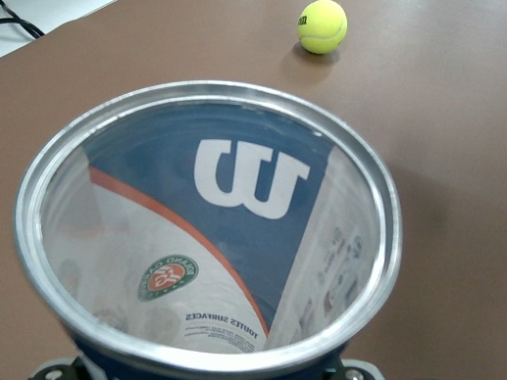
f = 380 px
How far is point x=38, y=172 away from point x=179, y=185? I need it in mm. Best guess: 53 mm.
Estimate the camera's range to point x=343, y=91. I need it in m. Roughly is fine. Close to 0.48 m.
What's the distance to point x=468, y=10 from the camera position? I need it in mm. Close to 692 mm.
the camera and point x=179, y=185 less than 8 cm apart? No
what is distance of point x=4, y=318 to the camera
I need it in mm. Roughly 247 mm.
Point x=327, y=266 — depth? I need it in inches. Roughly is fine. I'd say 5 in.
